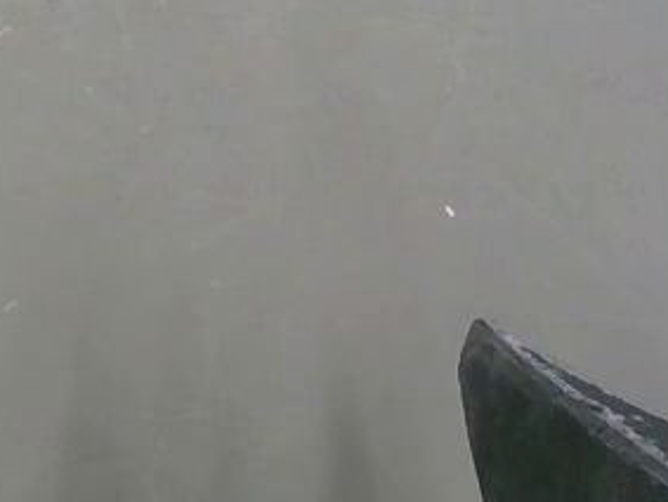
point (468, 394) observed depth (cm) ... 15.5
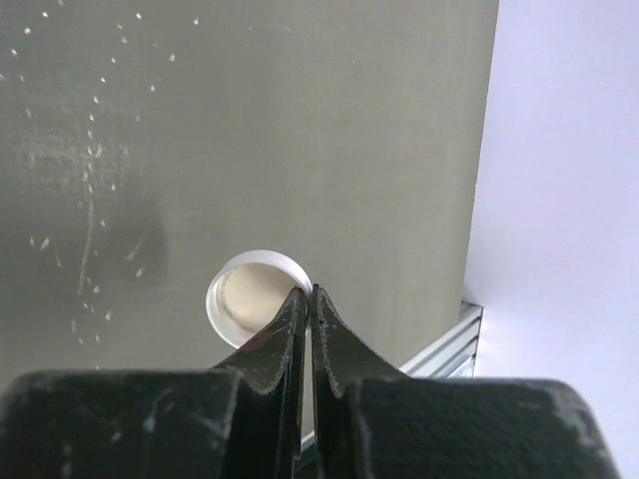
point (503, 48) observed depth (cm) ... 45.9
